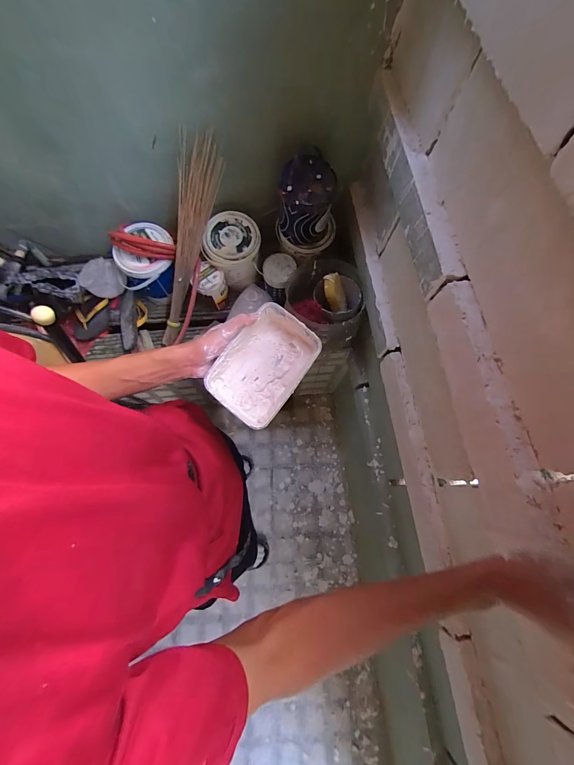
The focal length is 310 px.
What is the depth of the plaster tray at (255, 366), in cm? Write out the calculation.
Edge pixels: (303, 322), (230, 413)
Real size ≈ 17.4 cm
Apparent size = sqrt((303 - 230)^2 + (413 - 322)^2) = 117 px
Distance from the camera = focal length * real size / apparent size = 310 * 17.4 / 117 = 46.1 cm
